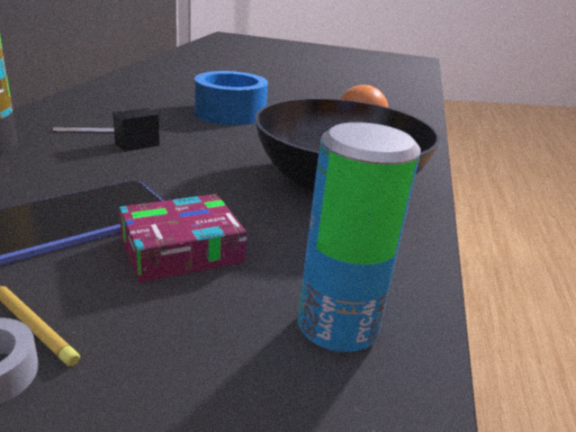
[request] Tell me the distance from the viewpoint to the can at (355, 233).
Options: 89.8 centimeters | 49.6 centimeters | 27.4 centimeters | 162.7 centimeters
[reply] 27.4 centimeters
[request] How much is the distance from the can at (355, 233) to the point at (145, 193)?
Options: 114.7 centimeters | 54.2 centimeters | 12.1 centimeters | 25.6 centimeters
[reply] 25.6 centimeters
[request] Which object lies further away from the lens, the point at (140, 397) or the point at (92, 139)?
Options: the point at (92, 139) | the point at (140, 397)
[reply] the point at (92, 139)
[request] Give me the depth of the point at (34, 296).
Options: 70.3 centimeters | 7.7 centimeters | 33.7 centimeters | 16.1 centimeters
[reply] 33.7 centimeters
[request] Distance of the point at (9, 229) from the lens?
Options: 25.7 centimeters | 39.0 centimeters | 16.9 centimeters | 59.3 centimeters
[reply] 39.0 centimeters
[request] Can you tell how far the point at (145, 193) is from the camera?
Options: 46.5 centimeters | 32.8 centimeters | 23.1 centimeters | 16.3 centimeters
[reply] 46.5 centimeters
